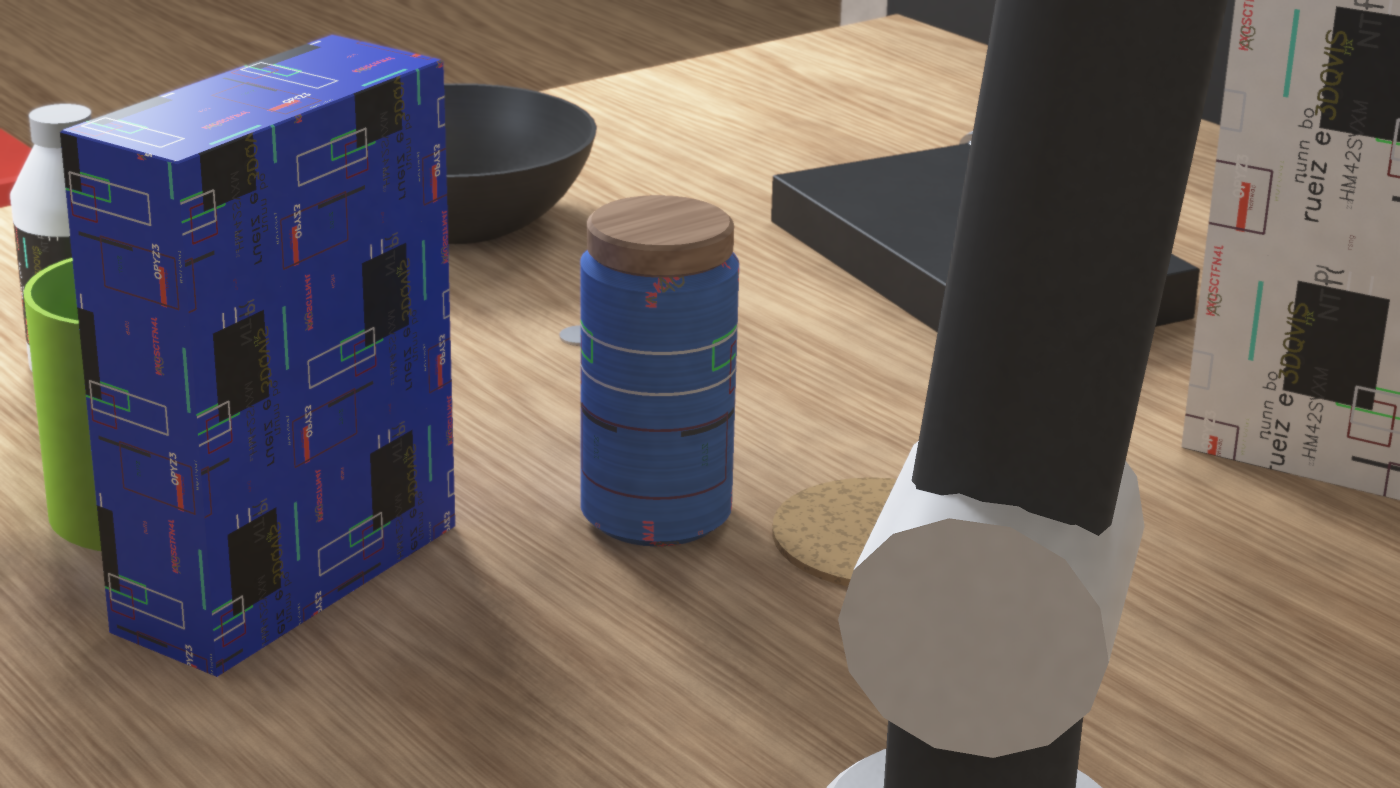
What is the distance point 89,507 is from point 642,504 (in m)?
0.245

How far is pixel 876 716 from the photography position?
95.0 centimetres

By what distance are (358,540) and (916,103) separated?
29.54 inches

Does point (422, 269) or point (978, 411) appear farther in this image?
point (422, 269)

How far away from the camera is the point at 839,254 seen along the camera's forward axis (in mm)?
1375

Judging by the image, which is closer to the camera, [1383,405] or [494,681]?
[494,681]

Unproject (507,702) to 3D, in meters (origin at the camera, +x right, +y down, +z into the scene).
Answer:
(-0.078, 0.124, 0.953)

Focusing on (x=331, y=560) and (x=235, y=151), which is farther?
(x=331, y=560)

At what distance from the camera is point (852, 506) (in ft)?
3.619

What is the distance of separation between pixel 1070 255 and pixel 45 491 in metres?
0.565

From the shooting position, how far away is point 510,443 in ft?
3.818

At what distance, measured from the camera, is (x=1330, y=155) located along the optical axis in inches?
42.60

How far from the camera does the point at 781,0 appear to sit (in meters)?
4.538

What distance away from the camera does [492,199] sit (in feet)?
4.427

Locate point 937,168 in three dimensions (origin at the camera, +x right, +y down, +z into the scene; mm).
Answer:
(145, -138, 1446)

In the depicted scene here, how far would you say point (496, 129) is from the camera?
1482 mm

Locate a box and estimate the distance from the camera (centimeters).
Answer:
(264, 341), 93.7 centimeters

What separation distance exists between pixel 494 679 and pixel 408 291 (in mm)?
170
